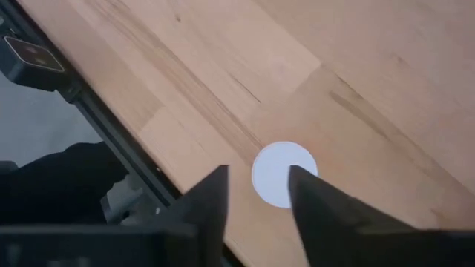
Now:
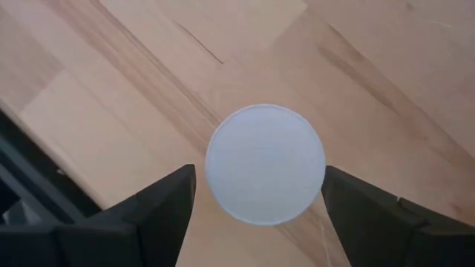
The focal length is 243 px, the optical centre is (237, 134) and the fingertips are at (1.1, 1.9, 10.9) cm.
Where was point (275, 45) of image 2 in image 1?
[298, 91]
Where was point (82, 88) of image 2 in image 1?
[173, 118]
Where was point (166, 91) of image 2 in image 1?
[225, 122]
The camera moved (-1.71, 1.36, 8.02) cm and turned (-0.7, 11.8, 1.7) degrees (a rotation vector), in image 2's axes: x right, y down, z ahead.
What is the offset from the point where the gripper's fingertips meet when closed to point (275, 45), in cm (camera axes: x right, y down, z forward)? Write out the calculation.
In image 1: (298, 91)
Lens distortion: small
Corrected for the turn = (298, 91) rotated by (0.7, -11.8, -1.7) degrees = (246, 88)
Shift in y = 88 - 45 = 43 px
Pixels from centre = 88 - 134 = -46 px
Depth = (focal length * move down - pixels from centre * move ahead) / shift = (243 * 1.36 - (-46) * 8.02) / 43 = (330.48 - (-368.92)) / 43 = 699.4 / 43 = 16.3 cm
Right of the camera = (x - centre x) * depth / focal length = (275 - 237) * 16.3 / 243 = 2.5 cm
Down from the camera = (y - centre y) * depth / focal length = (45 - 134) * 16.3 / 243 = -6.0 cm
Offset = (right, down, depth) - fingertips = (2.5, -6.0, 16.3) - (1.1, 1.9, 10.9) = (1.4, -7.9, 5.4) cm
Between the fingers? no
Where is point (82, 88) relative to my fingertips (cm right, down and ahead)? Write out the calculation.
In image 1: (173, 118)
Lens distortion: small
Corrected for the turn = (173, 118) rotated by (0.7, -11.8, -1.7) degrees = (115, 116)
Shift in x = 115 - 82 = 33 px
Pixels from centre = 115 - 237 = -122 px
Depth = (focal length * move right - pixels from centre * move ahead) / shift = (243 * (-1.71) - (-122) * 8.02) / 33 = (-415.53 - (-978.44)) / 33 = 562.91 / 33 = 17.1 cm
Right of the camera ~ -11.1 cm
Down from the camera ~ -3.2 cm
Offset = (right, down, depth) - fingertips = (-11.1, -3.2, 17.1) - (1.1, 1.9, 10.9) = (-12.2, -5.1, 6.2) cm
Between the fingers? no
